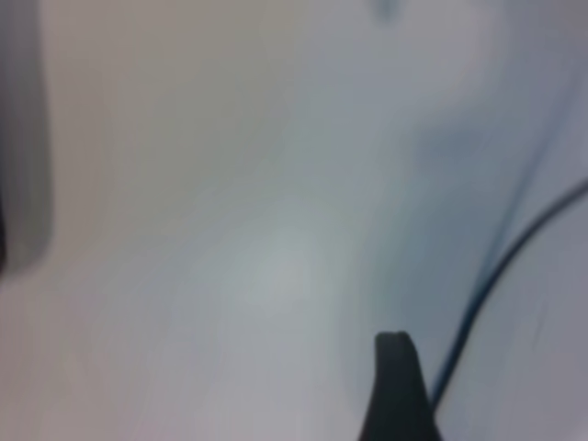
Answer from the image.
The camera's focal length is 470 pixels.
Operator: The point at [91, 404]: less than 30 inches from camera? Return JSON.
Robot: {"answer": true}
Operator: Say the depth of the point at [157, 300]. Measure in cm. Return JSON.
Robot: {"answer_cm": 31.8}
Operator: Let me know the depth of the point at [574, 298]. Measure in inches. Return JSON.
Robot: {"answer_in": 12.0}
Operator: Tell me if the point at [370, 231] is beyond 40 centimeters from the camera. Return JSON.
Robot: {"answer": false}
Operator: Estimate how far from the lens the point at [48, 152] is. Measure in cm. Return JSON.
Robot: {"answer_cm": 30.1}
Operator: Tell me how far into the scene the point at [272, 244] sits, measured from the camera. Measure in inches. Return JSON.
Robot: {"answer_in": 12.1}
